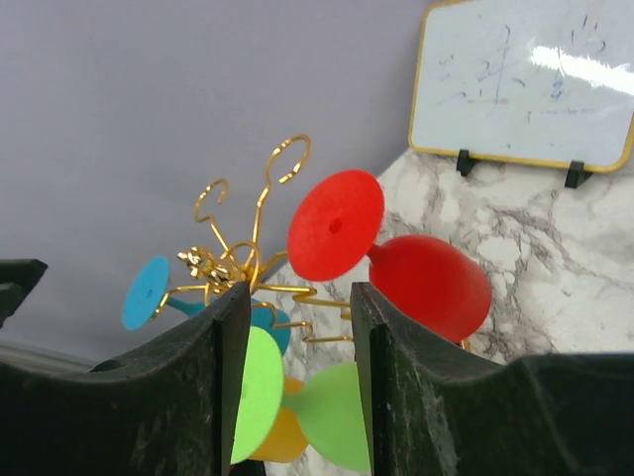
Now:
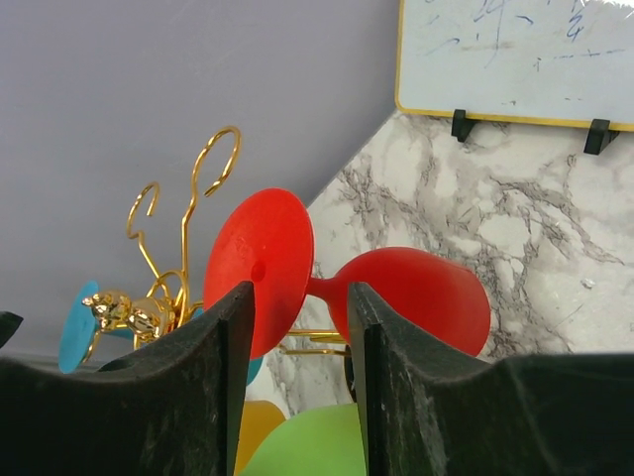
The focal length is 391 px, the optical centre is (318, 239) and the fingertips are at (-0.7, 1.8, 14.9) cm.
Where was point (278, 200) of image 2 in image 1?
[355, 178]
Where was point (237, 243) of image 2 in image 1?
[316, 209]
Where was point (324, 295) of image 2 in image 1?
[376, 259]
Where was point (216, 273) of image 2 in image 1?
[297, 232]
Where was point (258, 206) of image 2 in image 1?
[336, 182]
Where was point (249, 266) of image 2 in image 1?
[326, 224]
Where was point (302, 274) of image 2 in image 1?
[371, 231]
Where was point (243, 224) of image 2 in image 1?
[322, 195]
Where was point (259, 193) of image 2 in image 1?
[337, 174]
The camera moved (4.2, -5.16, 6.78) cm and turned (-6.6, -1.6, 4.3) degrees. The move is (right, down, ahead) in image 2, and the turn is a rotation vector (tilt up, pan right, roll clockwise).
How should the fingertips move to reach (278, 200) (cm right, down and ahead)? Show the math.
Match in image 1: (355, 178)
Lens distortion: small
Corrected for the turn = (355, 178) rotated by (6.6, 1.6, -4.3) degrees = (361, 127)
Parallax in x = 361 − 278 = 83 px
Pixels from centre = 361 − 318 = 43 px
Depth = (focal length × move right − pixels from centre × move ahead) / parallax = (391 × 4.2 − 43 × 6.78) / 83 = (1642.2 − 291.54) / 83 = 1350.66 / 83 = 16.3 cm
Right of the camera = (x − centre x) × depth / focal length = (278 − 318) × 16.3 / 391 = -1.7 cm
Down from the camera = (y − centre y) × depth / focal length = (200 − 239) × 16.3 / 391 = -1.6 cm
Offset = (right, down, depth) − fingertips = (-1.7, -1.6, 16.3) − (-0.7, 1.8, 14.9) = (-1.0, -3.4, 1.4) cm
Would the fingertips close on that exact spot? no
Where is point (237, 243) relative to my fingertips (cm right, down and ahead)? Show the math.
Match in image 1: (316, 209)
Lens distortion: small
Corrected for the turn = (316, 209) rotated by (6.6, 1.6, -4.3) degrees = (323, 163)
Parallax in x = 323 − 237 = 86 px
Pixels from centre = 323 − 318 = 5 px
Depth = (focal length × move right − pixels from centre × move ahead) / parallax = (391 × 4.2 − 5 × 6.78) / 86 = (1642.2 − 33.9) / 86 = 1608.3 / 86 = 18.7 cm
Right of the camera = (x − centre x) × depth / focal length = (237 − 318) × 18.7 / 391 = -3.9 cm
Down from the camera = (y − centre y) × depth / focal length = (243 − 239) × 18.7 / 391 = 0.2 cm
Offset = (right, down, depth) − fingertips = (-3.9, 0.2, 18.7) − (-0.7, 1.8, 14.9) = (-3.2, -1.6, 3.8) cm
Would the fingertips close on that exact spot? no
